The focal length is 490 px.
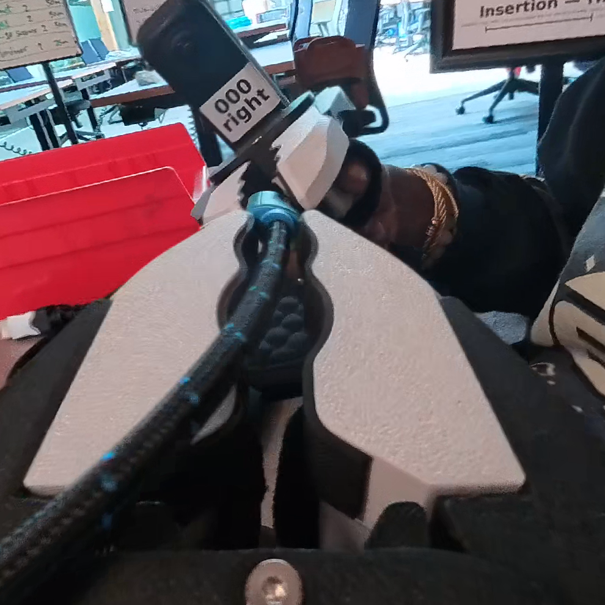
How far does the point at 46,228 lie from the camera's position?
1.181ft

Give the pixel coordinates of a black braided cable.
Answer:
(137, 460)

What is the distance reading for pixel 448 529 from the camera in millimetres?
64

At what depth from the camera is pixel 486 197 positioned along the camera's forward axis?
1.215 ft

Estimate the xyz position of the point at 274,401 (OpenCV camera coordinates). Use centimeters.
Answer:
(-1.6, 5.2, 27.9)

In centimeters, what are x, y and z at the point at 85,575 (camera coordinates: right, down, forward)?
(-2.3, 2.8, 5.3)

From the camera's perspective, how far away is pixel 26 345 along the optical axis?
37.5cm

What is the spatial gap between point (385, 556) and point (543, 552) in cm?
1.9

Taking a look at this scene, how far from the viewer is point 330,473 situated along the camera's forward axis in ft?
0.25

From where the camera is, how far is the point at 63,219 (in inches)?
14.09

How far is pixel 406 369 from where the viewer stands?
0.08 metres

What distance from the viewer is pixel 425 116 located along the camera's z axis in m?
3.66
